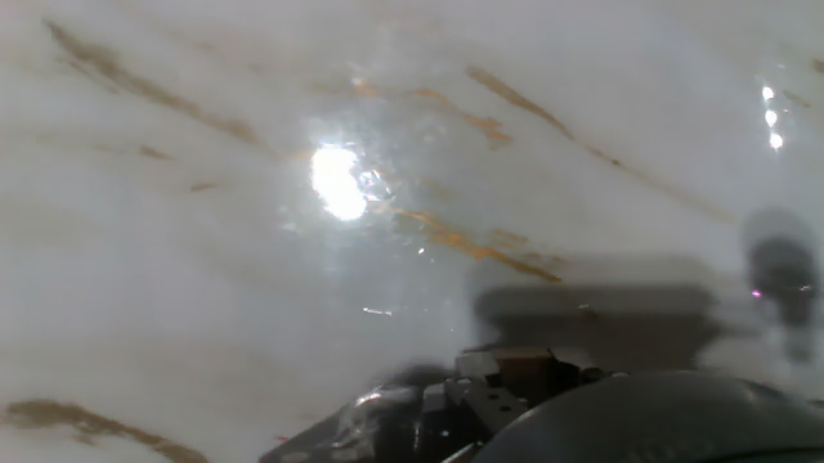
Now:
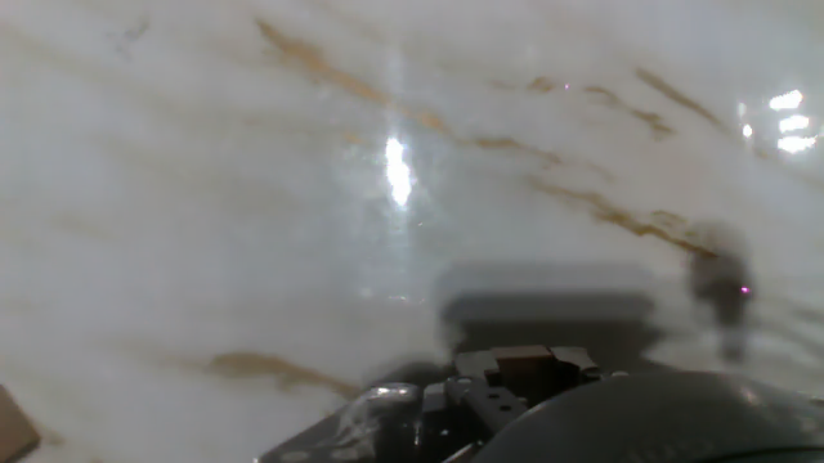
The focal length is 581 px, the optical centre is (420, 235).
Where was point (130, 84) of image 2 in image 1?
out of view
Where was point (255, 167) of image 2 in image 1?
[47, 187]
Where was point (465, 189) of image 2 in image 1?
[280, 208]
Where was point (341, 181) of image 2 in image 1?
[142, 201]
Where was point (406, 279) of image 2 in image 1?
[215, 310]
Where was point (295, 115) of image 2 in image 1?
[89, 128]
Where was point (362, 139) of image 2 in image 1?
[164, 153]
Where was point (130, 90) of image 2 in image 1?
out of view
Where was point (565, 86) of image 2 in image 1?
[391, 91]
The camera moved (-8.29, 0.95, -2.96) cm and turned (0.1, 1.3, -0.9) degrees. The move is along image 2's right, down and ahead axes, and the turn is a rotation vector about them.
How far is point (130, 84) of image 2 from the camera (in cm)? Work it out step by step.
Same point in image 1: out of view, so can't triangulate
Depth ≈ 26.5 cm
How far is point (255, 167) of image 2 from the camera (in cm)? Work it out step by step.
Same point in image 1: (47, 187)
Lens distortion: small
With the camera's turn undone = (47, 187) rotated by (-0.1, -1.3, 0.9) degrees = (29, 181)
Disparity in x = 29 - 255 = -226 px
Pixels from centre = 29 - 420 = -391 px
Depth = (focal length * move right - pixels from centre * move ahead) / disparity = (581 * (-8.29) - (-391) * (-2.96)) / (-226) = (-4816.49 - 1157.36) / (-226) = -5973.85 / (-226) = 26.4 cm
